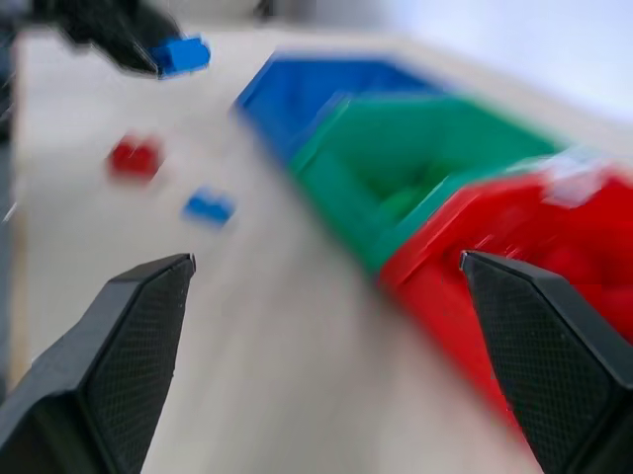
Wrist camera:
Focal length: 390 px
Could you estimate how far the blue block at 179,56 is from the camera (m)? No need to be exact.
roughly 0.23 metres
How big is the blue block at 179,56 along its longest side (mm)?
roughly 32 millimetres
